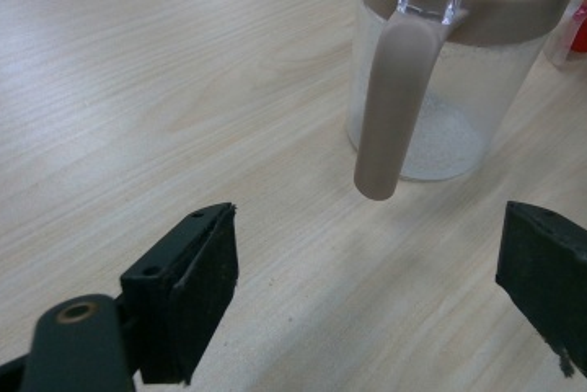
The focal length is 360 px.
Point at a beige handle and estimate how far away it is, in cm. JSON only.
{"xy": [413, 36], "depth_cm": 10.2}
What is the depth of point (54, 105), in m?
0.200
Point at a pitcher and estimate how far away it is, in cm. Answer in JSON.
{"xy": [411, 89], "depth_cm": 10.9}
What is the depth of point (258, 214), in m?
0.164
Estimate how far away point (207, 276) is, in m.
0.074
